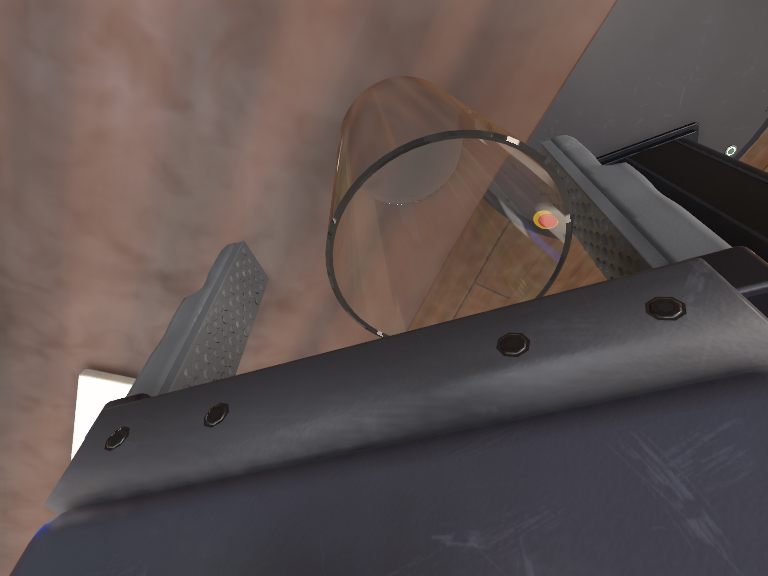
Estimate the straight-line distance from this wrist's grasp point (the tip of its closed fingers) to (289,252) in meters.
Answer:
0.103

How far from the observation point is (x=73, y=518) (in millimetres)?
64

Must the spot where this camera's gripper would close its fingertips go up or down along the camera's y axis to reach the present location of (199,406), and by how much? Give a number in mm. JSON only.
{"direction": "down", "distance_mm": 47}

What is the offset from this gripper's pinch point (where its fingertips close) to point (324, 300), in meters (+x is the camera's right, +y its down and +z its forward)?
(-0.040, 0.034, 0.109)

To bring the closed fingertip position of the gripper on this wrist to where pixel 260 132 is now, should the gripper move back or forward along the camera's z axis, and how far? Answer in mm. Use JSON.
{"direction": "forward", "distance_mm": 46}

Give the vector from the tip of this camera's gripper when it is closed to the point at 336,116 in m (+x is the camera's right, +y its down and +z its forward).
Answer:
(-0.025, -0.056, 0.045)

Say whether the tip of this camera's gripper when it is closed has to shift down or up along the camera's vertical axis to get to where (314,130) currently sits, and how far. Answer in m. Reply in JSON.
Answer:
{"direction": "up", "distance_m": 0.051}

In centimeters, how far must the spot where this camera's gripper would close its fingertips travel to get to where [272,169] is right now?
8.9

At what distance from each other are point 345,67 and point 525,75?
8.5cm

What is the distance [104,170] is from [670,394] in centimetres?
24.1

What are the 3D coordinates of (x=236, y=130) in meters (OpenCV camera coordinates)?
(-0.071, -0.075, 0.198)

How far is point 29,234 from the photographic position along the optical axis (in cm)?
21.9

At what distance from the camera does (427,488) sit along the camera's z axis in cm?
4.8

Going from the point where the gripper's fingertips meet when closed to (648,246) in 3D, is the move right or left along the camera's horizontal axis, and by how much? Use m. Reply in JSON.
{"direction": "right", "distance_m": 0.052}

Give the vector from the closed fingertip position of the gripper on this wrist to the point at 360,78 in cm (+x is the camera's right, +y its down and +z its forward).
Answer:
(-1.3, -7.0, 3.7)

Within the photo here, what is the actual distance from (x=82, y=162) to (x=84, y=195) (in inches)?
0.69

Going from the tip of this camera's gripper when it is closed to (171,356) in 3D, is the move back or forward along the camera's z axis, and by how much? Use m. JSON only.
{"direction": "back", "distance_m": 0.042}

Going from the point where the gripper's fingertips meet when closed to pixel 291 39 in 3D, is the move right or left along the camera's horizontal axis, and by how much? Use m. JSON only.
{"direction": "left", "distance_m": 0.042}

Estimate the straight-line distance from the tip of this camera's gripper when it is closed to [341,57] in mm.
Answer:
85

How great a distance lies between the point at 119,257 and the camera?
231 millimetres
